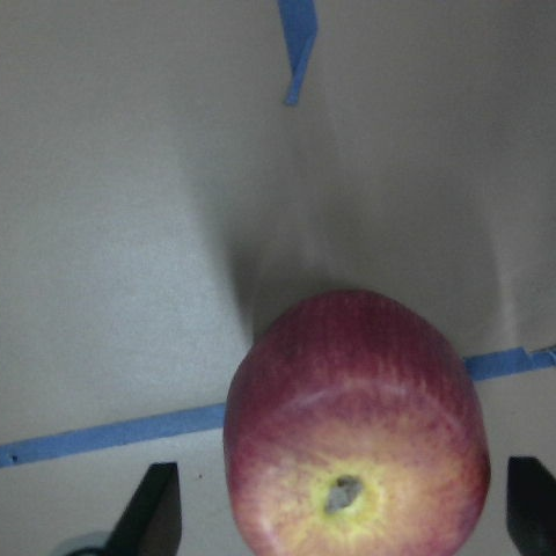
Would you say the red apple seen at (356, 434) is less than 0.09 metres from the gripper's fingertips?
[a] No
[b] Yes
b
